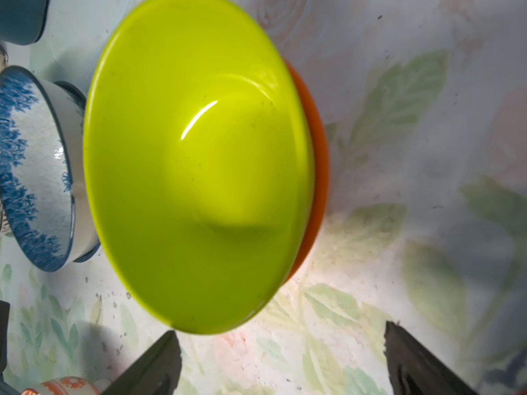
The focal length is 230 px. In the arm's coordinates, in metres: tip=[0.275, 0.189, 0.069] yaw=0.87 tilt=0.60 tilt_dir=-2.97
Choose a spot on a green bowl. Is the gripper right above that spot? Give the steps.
Green bowl: pixel (194, 164)
Where the gripper would land: (321, 282)
Offset right in the image ≈ -0.063 m
Offset up in the image ≈ 0.069 m
Image right, in the arm's axes = (cos(yaw), sin(yaw)) = (cos(0.87), sin(0.87)) = (0.645, 0.764)
Image up, in the arm's axes = (-sin(yaw), cos(yaw)) = (-0.764, 0.645)
Move = offset right × image right + offset up × image up = -0.063 × (0.645, 0.764) + 0.069 × (-0.764, 0.645) = (-0.093, -0.004) m
Target = tip + move = (0.275, 0.189) + (-0.093, -0.004) = (0.182, 0.185) m
Length of the move = √((-0.093)² + (-0.004)²) = 0.093 m
Lined up (within 0.02 m)? 0.093 ≥ 0.02, so no
